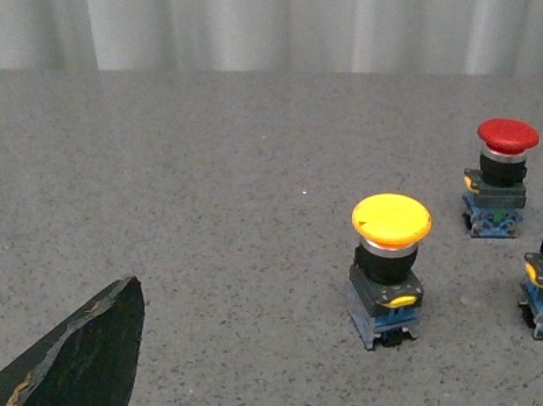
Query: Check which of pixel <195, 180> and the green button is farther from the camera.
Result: green button not found
